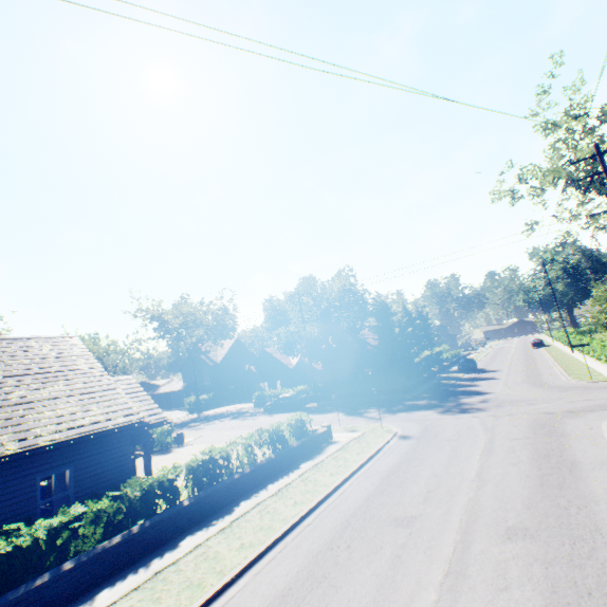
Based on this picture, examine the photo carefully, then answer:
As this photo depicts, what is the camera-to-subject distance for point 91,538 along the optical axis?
394 inches

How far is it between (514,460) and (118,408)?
14.9m

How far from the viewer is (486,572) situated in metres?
7.00

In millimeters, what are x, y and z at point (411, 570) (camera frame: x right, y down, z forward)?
(2264, 5641, 7401)

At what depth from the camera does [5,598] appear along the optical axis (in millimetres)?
7186

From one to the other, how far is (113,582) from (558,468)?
13.2 metres

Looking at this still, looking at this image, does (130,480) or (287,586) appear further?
(130,480)

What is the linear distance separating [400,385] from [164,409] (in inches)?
2031

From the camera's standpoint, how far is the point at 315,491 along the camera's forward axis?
484 inches

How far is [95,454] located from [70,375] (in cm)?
388

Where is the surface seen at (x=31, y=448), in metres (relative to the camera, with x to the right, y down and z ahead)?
(-8.39, 4.49, 10.22)

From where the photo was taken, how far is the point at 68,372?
14035mm

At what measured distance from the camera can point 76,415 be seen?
1214 cm

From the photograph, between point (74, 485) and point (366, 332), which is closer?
point (74, 485)

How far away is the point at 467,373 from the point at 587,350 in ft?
37.4

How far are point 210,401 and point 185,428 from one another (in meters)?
18.1

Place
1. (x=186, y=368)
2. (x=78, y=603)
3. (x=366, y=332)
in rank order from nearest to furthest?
(x=78, y=603) → (x=366, y=332) → (x=186, y=368)

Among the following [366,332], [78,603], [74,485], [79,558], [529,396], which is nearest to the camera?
[78,603]

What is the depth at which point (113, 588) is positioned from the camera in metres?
8.23

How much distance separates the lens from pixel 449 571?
23.6 ft

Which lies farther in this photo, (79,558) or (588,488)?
(588,488)

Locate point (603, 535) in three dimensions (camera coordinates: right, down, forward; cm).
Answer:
(636, 495, 761)

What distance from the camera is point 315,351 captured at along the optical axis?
125 ft
